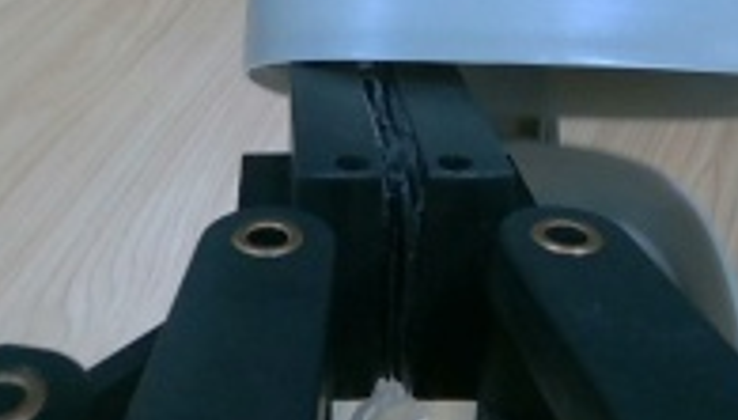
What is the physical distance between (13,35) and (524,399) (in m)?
0.32

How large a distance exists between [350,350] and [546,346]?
0.03 metres

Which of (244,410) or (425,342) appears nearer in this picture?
(244,410)

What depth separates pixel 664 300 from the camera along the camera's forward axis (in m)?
0.07

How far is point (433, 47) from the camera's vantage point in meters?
0.10

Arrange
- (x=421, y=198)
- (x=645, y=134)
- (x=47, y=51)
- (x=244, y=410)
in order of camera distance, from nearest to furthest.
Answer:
(x=244, y=410)
(x=421, y=198)
(x=645, y=134)
(x=47, y=51)

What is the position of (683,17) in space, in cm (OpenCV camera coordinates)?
(3.6, -2.2, 9.6)

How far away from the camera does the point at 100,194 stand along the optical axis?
288 mm

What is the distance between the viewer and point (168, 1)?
34.8 cm

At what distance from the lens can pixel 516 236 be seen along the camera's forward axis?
78 mm

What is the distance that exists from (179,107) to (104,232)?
0.06m

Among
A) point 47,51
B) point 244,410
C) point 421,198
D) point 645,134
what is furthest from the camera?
point 47,51

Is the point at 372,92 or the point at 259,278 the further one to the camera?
the point at 372,92

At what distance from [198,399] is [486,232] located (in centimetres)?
3.7

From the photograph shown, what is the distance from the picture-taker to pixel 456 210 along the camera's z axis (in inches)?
3.27

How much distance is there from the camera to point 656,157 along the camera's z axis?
28.7cm

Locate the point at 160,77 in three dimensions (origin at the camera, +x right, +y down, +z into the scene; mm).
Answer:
(-84, -53, 321)

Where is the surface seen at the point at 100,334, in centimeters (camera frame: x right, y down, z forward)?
(-8.4, 3.9, 25.5)

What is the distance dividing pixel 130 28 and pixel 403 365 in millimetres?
287

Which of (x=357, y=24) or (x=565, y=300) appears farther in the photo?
(x=357, y=24)

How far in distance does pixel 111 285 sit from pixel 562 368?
22.3 cm

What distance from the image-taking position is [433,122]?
0.09m

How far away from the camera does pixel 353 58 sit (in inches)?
4.03
